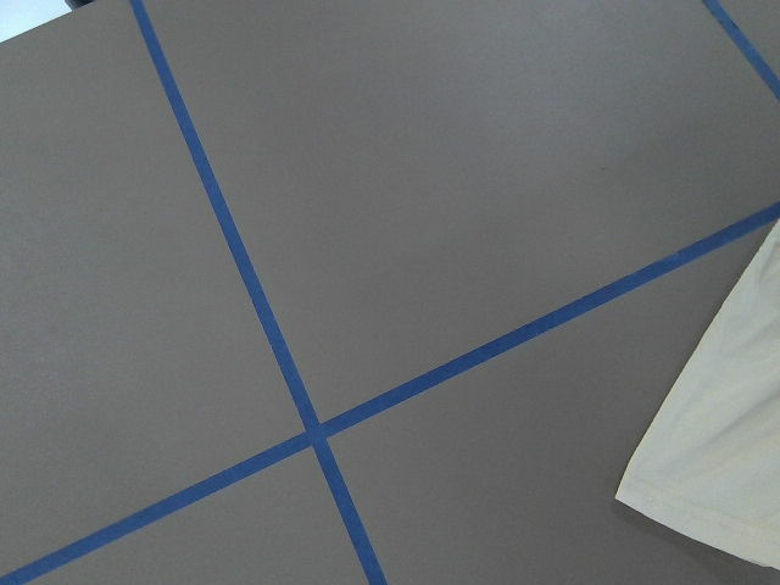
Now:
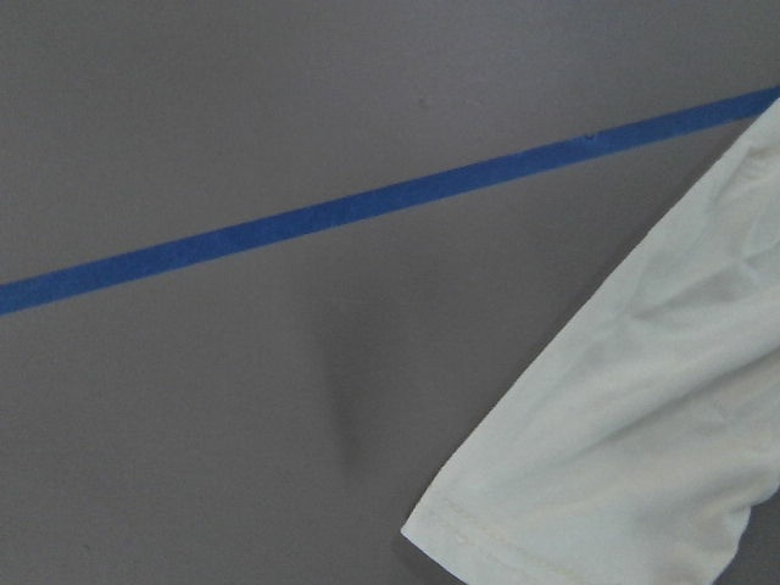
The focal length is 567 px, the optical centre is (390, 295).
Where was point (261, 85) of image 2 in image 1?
[484, 268]
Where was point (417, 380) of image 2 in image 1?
[604, 413]
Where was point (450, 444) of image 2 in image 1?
[631, 446]
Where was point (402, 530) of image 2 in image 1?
[616, 496]
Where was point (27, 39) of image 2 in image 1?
[364, 268]
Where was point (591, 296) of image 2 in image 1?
[696, 349]
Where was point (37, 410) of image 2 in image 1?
[411, 456]
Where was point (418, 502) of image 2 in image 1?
[621, 480]
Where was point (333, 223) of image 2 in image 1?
[538, 334]
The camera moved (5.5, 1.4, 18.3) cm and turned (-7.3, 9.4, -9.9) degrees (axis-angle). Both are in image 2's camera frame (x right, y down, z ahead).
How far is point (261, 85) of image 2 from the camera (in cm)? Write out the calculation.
In image 1: (484, 268)
Lens distortion: small
Corrected for the turn = (484, 268) rotated by (7.3, -9.4, 9.9) degrees = (401, 205)
Parallax in x = 401 - 261 = 140 px
Pixels from centre = 401 - 390 = 11 px
Depth = (focal length × move right - pixels from centre × move ahead) / parallax = (567 × 5.5 - 11 × 18.3) / 140 = (3118.5 - 201.3) / 140 = 2917.2 / 140 = 20.8 cm
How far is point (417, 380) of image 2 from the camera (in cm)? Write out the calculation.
In image 1: (604, 413)
Lens distortion: small
Corrected for the turn = (604, 413) rotated by (7.3, -9.4, 9.9) degrees = (485, 361)
Parallax in x = 485 - 417 = 68 px
Pixels from centre = 485 - 390 = 95 px
Depth = (focal length × move right - pixels from centre × move ahead) / parallax = (567 × 5.5 - 95 × 18.3) / 68 = (3118.5 - 1738.5) / 68 = 1380 / 68 = 20.3 cm
